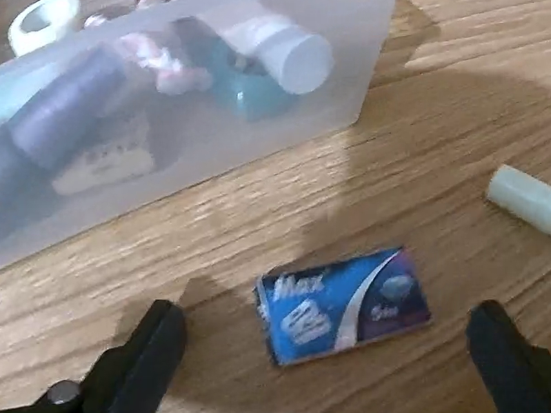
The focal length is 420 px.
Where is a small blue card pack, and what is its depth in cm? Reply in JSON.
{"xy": [343, 304], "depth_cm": 12.1}
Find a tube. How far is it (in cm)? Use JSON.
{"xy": [549, 214], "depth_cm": 13.4}
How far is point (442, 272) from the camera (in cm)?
13.7
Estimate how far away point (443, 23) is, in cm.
21.5
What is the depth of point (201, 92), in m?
0.109
